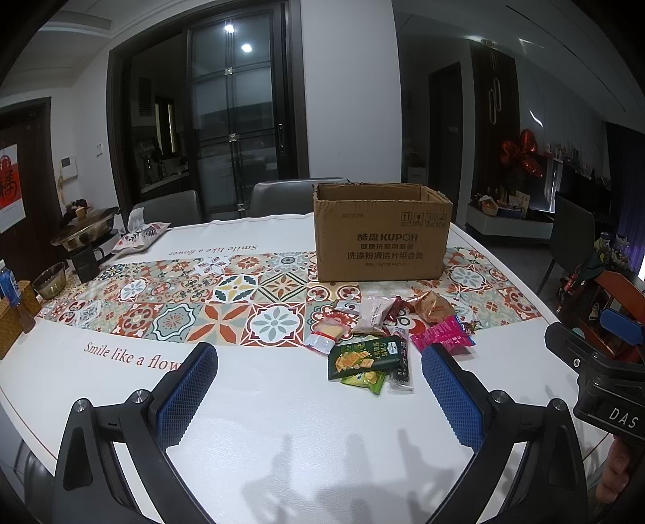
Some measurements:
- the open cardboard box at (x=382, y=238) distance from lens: 39.0 cm
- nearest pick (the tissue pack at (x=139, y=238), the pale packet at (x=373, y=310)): The pale packet
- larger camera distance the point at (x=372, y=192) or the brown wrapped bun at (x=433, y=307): The point at (x=372, y=192)
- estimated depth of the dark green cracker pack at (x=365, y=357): 26.8 cm
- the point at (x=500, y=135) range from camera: 176.1 cm
